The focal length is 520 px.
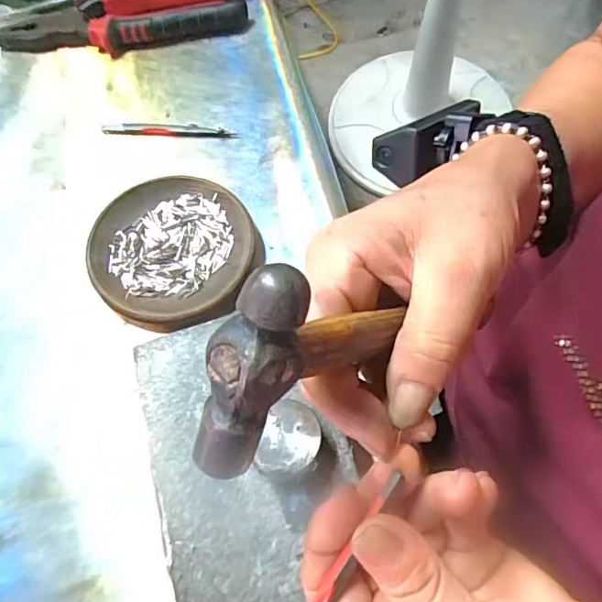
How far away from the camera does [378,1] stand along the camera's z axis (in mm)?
1252

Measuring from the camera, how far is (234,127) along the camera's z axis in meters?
0.417

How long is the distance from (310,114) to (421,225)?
0.272 meters

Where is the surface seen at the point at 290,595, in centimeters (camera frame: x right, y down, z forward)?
(-0.5, 13.4, 23.6)

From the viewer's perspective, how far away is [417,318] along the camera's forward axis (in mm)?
176

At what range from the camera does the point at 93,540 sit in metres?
0.299

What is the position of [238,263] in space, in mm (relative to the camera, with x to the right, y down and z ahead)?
(-43, -26, 353)

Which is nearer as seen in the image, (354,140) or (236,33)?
(236,33)

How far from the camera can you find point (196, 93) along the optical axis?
43.2 centimetres

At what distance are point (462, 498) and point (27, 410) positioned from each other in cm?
27.9

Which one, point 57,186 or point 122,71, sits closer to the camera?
point 57,186

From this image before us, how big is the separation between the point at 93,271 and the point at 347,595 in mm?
264

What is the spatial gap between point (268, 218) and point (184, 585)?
0.803ft

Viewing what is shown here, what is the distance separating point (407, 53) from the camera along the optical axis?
1095mm

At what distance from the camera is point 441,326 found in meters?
0.172

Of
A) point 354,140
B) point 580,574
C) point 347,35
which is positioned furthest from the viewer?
point 347,35

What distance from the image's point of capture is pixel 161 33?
17.63 inches

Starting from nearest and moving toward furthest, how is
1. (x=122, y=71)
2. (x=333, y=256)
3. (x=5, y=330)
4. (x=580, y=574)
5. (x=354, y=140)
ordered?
(x=333, y=256)
(x=580, y=574)
(x=5, y=330)
(x=122, y=71)
(x=354, y=140)

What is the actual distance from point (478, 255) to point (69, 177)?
34.1 centimetres

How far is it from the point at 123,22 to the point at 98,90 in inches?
2.44

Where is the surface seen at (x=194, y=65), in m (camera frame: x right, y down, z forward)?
(-0.092, -0.204, 0.448)

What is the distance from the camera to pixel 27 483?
311mm

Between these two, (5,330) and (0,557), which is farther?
(5,330)
